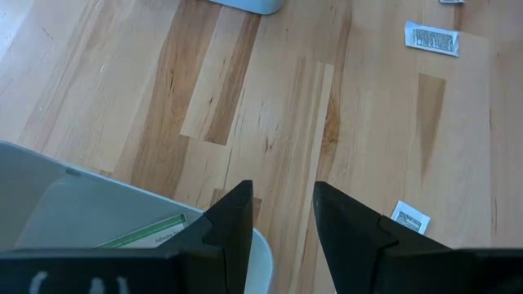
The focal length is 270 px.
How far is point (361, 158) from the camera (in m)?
0.26
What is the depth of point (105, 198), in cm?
22.1
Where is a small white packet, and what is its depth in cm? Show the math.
Pixel: (427, 37)
Opposite edges: (404, 32), (459, 44)
Apparent size = √((459 - 404)² + (44 - 32)²) = 56 px
Actual size ≈ 6.6 cm
Depth = focal length × actual size / apparent size = 270 × 6.6 / 56 = 31.8 cm
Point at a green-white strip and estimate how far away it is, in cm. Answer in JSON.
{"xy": [176, 220], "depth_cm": 22.1}
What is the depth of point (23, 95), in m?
0.24
